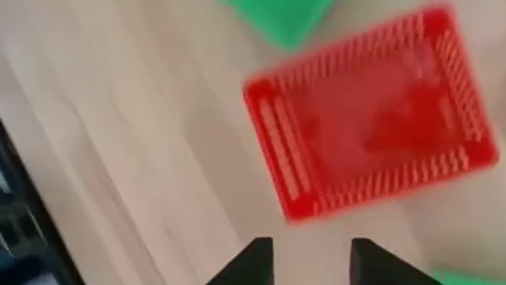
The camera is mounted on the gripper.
(1) Gripper needs to line up with the red basket at x=367, y=111. Right or left?
Solution: Right.
(2) fingertips short of the red basket at x=367, y=111 after moving the gripper 20 cm forward?
Solution: Yes.
